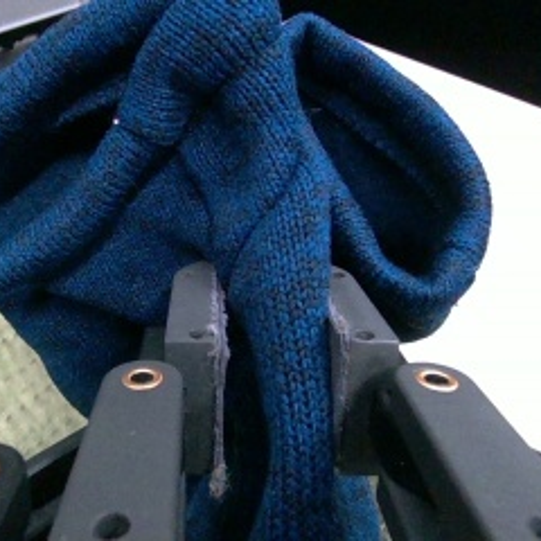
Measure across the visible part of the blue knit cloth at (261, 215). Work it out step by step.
True span ≈ 12.1 cm
Edge pixels: (71, 400), (404, 79)
Apparent span = √((404 − 71)² + (400 − 79)²) = 463 px
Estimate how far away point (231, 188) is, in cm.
9.3
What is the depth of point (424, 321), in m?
0.105
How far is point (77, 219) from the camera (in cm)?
9.8
